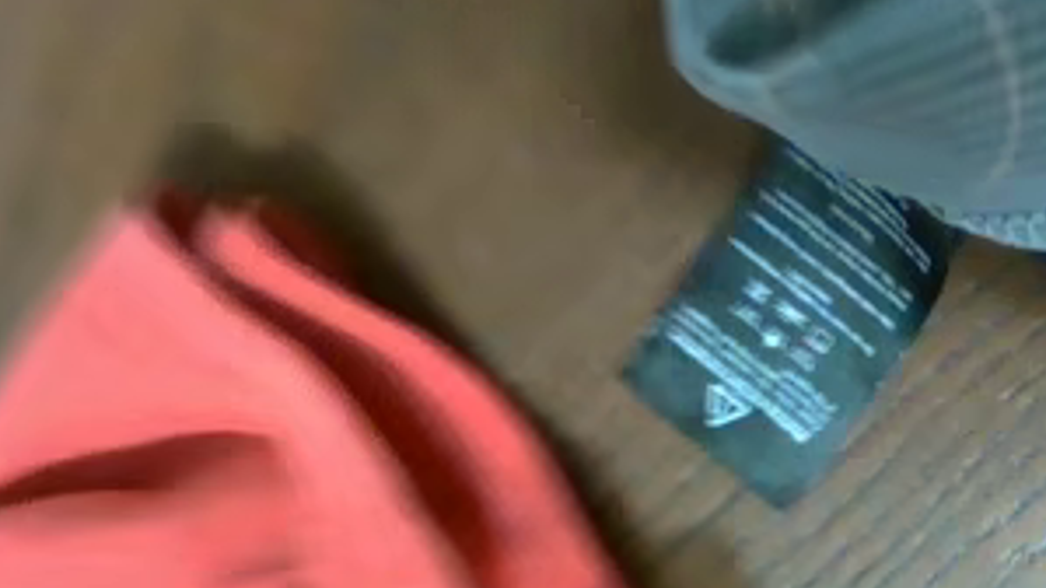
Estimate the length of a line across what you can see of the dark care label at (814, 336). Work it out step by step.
Physical span ~ 2.9 cm
Edge pixels: (695, 260), (884, 381)
Span in the image = sqrt((884 - 695)**2 + (381 - 260)**2) = 224 px
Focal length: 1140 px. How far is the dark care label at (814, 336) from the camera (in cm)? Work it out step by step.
Depth = focal length * physical span / span in the image = 1140 * 2.9 / 224 = 14.8 cm
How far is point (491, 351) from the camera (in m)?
0.17
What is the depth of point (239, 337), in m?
0.17
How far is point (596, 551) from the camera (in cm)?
16.2
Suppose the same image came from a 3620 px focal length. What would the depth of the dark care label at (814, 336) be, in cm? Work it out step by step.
Depth = focal length * physical span / span in the image = 3620 * 2.9 / 224 = 46.9 cm
